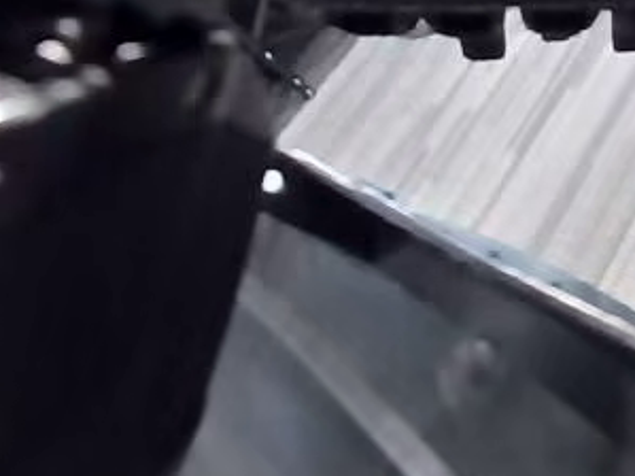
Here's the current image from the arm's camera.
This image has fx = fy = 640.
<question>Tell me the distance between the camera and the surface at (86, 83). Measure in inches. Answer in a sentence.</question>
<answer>It's 2.1 in away.</answer>
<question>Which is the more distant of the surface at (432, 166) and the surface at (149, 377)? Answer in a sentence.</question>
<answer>My answer is the surface at (432, 166).</answer>
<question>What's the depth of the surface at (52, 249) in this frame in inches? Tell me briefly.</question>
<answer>Maybe 2.1 in.</answer>
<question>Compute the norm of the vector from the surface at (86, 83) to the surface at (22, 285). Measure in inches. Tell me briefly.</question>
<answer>Just about 0.6 in.</answer>
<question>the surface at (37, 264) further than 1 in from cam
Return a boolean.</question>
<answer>True</answer>
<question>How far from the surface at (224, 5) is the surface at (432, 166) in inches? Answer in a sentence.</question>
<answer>They're about 42.2 in apart.</answer>
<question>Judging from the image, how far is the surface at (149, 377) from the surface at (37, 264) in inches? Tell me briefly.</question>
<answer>Looks like 0.8 in.</answer>
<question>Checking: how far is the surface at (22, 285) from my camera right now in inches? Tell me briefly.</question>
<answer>Somewhere near 2.1 in.</answer>
